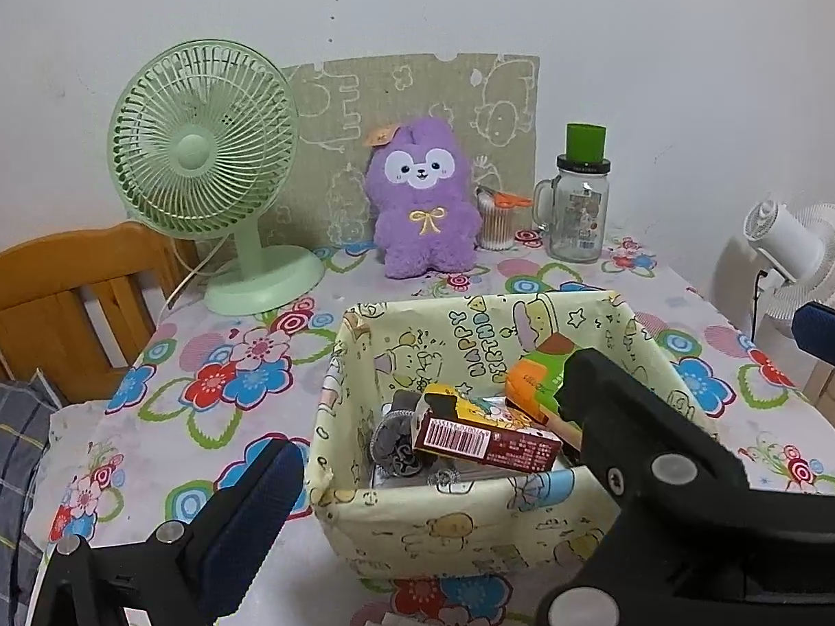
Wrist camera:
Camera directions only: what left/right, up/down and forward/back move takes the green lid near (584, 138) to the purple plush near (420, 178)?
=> left: 20.5 centimeters / down: 5.2 centimeters / forward: 1.9 centimeters
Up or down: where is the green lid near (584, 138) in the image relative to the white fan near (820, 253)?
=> up
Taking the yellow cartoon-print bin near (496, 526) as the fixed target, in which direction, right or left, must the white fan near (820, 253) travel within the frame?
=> left
